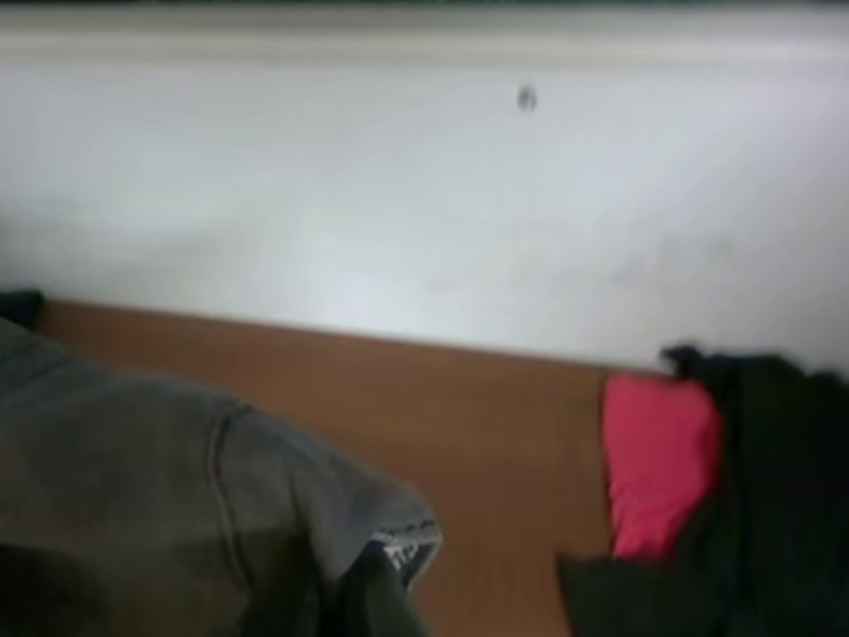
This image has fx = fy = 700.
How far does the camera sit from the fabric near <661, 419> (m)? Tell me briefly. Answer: Along the camera's viewing axis, the fabric near <661, 419> is 0.740 m out.
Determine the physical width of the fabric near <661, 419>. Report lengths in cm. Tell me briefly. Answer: The true width of the fabric near <661, 419> is 10.5 cm.
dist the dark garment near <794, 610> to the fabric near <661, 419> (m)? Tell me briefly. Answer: The distance of the dark garment near <794, 610> from the fabric near <661, 419> is about 0.219 m.
